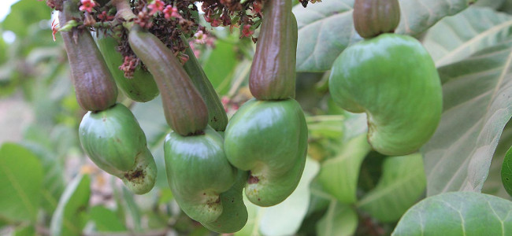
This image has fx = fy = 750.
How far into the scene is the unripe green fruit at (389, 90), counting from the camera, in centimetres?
23.4 centimetres
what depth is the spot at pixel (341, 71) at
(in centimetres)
24.0 centimetres
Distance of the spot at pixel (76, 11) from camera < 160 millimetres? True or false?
false
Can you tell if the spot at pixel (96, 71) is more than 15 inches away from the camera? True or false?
false
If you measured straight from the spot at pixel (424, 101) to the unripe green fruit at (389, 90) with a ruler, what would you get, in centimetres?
1.1 centimetres
